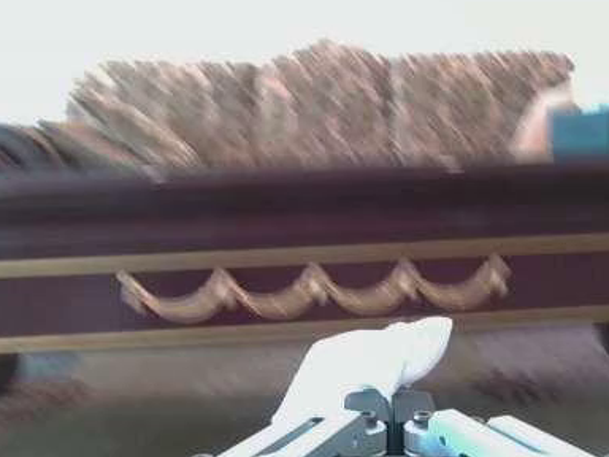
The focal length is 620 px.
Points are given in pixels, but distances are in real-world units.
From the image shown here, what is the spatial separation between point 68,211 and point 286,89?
6.031 feet

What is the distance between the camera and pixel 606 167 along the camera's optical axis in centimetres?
69.4

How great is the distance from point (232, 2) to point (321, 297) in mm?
2267

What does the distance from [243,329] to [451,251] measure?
0.267 metres

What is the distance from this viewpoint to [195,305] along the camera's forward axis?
0.748m

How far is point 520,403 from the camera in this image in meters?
1.248

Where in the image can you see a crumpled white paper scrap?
(373, 356)

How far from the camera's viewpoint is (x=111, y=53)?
2.757 m

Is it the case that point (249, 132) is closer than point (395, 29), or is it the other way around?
point (249, 132)

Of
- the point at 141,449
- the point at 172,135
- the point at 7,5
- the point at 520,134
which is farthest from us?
the point at 7,5

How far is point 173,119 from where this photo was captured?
244.3 centimetres

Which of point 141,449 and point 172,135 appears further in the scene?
point 172,135

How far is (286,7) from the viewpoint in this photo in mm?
2733

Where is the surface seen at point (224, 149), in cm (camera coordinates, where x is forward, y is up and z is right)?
(244.6, 30.0, -30.4)

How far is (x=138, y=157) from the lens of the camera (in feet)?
6.429

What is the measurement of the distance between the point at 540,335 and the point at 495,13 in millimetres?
1621

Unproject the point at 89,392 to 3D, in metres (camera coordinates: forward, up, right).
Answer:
(1.470, -0.384, -0.498)

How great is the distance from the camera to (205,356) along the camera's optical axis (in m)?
1.690
